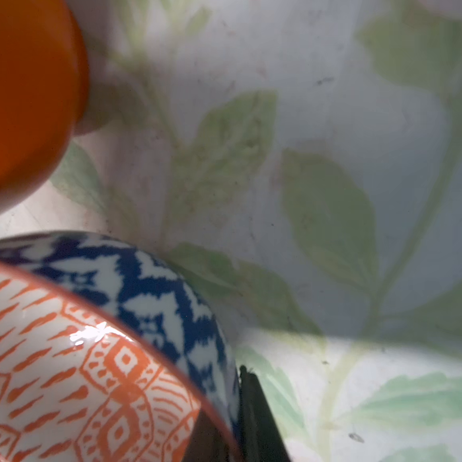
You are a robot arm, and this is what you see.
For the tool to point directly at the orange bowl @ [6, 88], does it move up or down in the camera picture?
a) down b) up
b) up
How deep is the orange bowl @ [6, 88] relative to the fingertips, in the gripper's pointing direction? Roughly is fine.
8 millimeters
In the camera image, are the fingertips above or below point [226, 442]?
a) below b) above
b) above
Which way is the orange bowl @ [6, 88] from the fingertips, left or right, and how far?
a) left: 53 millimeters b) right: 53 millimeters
a) left: 53 millimeters
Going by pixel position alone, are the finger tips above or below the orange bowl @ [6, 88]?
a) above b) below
b) below
